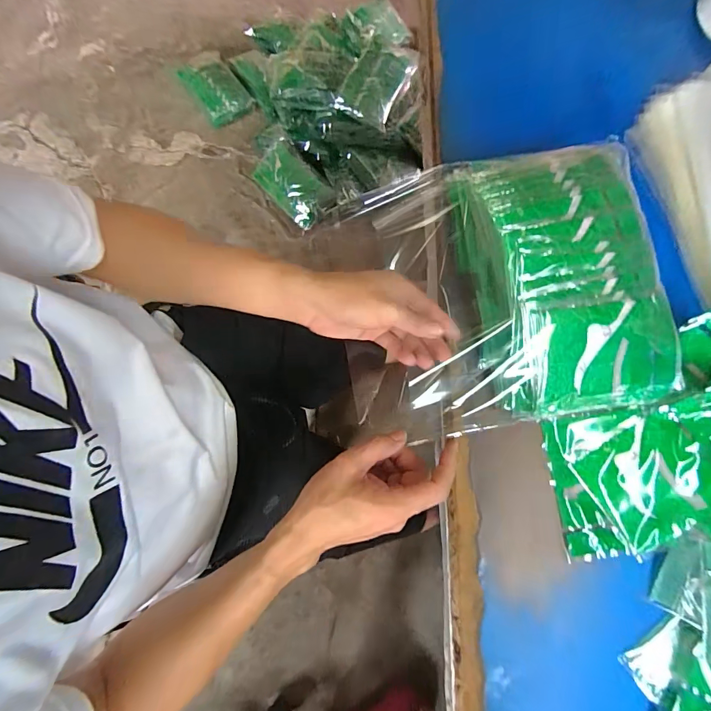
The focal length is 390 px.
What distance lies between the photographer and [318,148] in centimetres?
118.2

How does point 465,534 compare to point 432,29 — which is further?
point 432,29

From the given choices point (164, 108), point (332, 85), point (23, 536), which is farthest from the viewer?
point (164, 108)

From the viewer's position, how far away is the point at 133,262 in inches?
15.47

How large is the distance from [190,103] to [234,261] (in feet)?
4.03

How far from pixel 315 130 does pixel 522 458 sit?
1.12m

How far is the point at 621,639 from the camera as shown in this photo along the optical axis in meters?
0.36

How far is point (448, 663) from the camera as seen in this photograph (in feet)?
1.23

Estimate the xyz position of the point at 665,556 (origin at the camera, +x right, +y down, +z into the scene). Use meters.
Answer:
(0.294, 0.191, 0.366)

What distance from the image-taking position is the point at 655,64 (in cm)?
54.9

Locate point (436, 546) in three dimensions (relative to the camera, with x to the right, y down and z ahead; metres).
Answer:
(0.209, 0.490, 0.992)

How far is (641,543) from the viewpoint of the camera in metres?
0.37

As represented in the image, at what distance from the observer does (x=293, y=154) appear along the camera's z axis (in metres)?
1.16

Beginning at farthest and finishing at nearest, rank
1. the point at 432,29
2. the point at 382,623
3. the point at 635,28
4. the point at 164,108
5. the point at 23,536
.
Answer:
1. the point at 164,108
2. the point at 382,623
3. the point at 635,28
4. the point at 432,29
5. the point at 23,536

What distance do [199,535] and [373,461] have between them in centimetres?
21.8

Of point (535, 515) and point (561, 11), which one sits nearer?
point (535, 515)

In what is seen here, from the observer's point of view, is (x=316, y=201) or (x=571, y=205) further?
(x=316, y=201)

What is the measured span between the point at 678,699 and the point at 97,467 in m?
0.54

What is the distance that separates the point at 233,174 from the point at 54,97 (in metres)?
0.72

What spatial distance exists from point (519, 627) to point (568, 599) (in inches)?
2.12

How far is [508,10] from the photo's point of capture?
0.56 m

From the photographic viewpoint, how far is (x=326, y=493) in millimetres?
322

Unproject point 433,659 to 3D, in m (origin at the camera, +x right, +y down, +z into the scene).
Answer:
(0.192, 0.742, 0.943)
